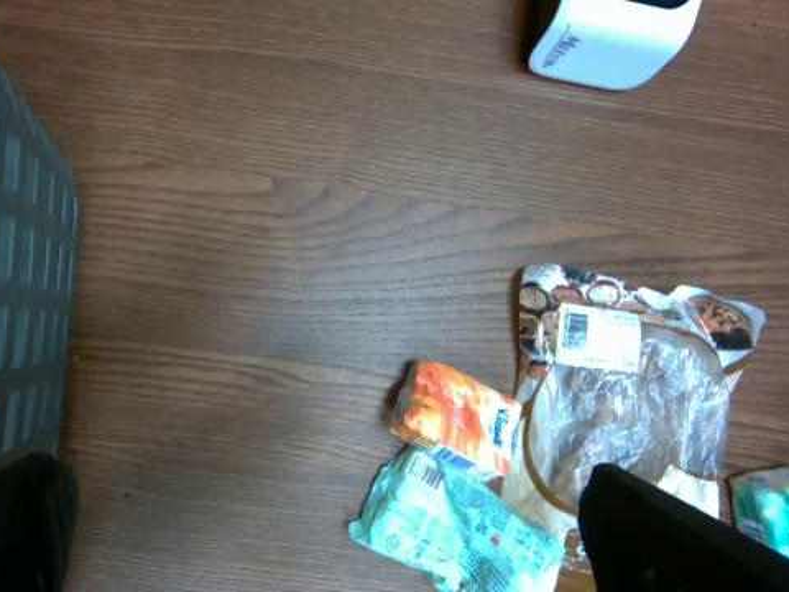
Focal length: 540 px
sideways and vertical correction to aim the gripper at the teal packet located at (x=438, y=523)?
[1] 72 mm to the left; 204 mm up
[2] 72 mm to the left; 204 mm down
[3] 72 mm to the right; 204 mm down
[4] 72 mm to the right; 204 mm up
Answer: 3
